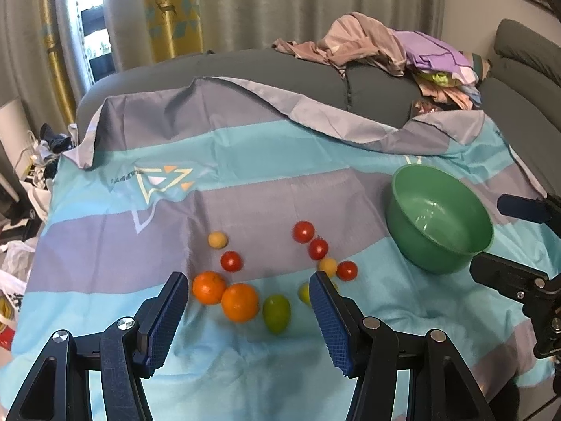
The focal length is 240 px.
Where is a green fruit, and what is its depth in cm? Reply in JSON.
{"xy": [276, 313], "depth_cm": 24.8}
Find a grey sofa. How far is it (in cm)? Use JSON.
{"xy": [292, 73], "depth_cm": 54.5}
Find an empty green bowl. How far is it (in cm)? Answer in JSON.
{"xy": [429, 250], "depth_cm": 24.8}
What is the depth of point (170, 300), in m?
0.090
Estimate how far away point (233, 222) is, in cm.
37.7
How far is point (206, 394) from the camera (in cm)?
19.1
